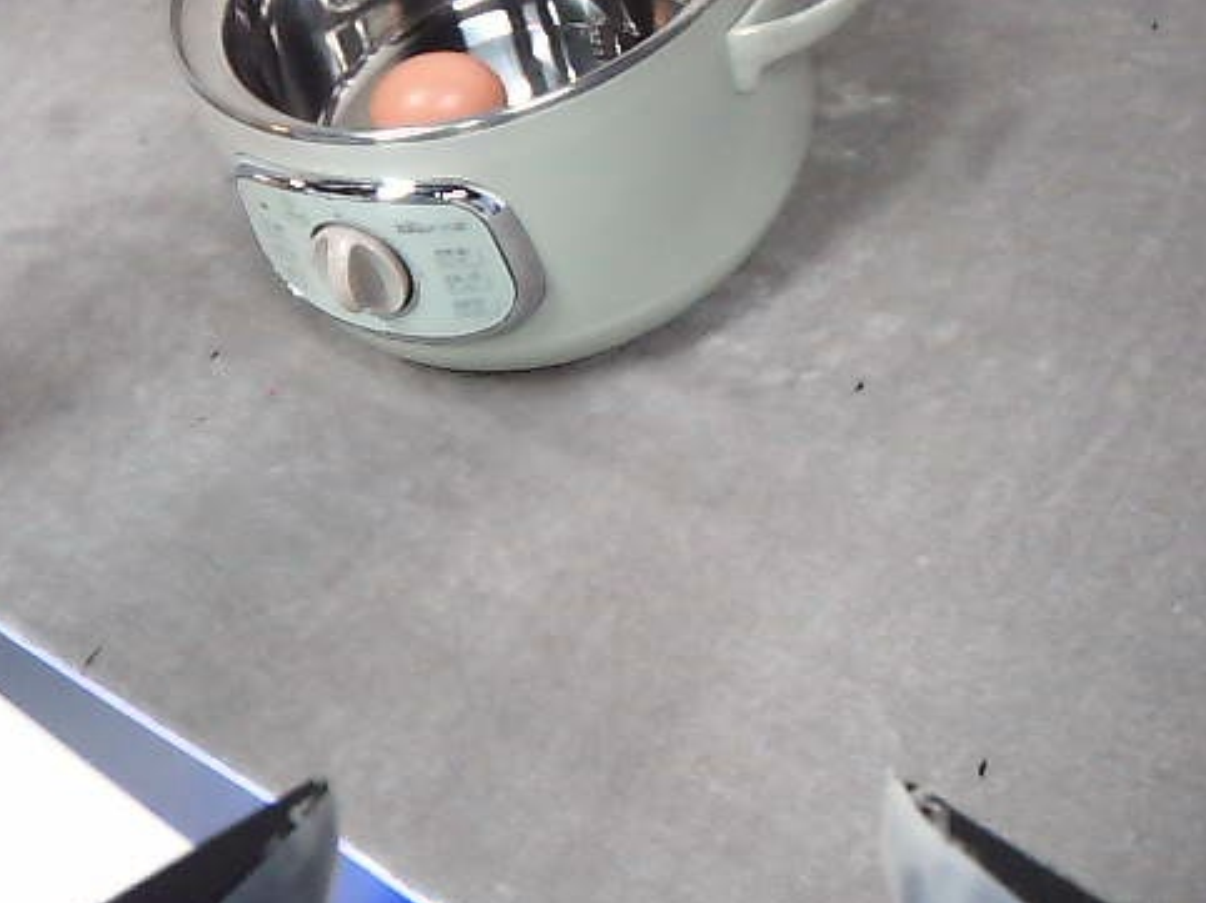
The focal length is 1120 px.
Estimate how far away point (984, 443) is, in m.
0.422
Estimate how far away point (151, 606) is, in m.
0.461
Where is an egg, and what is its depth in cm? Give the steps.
Pixel: (439, 91)
Edge pixels: (371, 97), (500, 78)
Apparent size = sqrt((500 - 371)^2 + (97 - 78)^2) = 130 px
True size ≈ 5.5 cm
Depth = focal length * true size / apparent size = 1120 * 5.5 / 130 = 47.4 cm
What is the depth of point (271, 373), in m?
0.512
